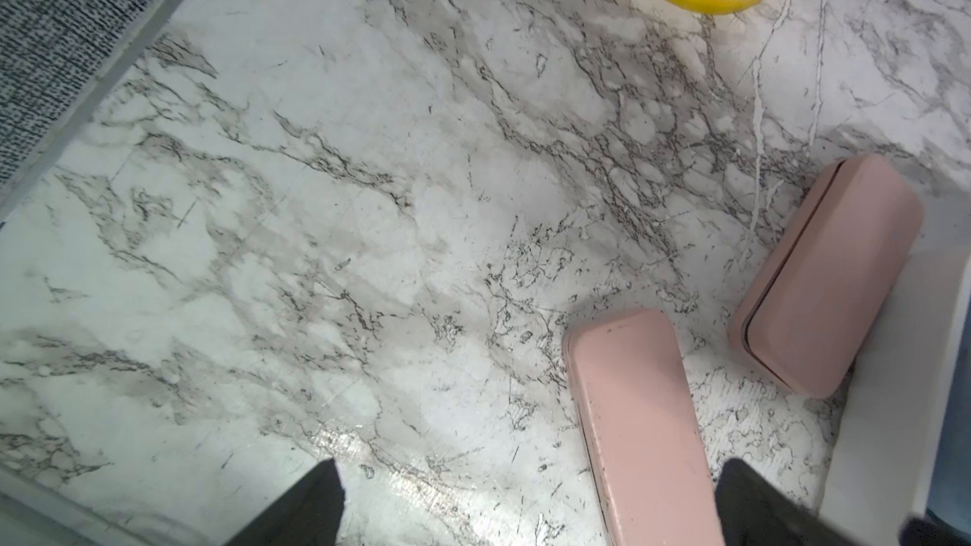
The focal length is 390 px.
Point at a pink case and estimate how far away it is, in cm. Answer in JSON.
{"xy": [808, 309], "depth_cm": 24.9}
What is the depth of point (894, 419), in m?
0.241
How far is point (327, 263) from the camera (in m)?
0.242
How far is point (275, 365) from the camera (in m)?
0.233
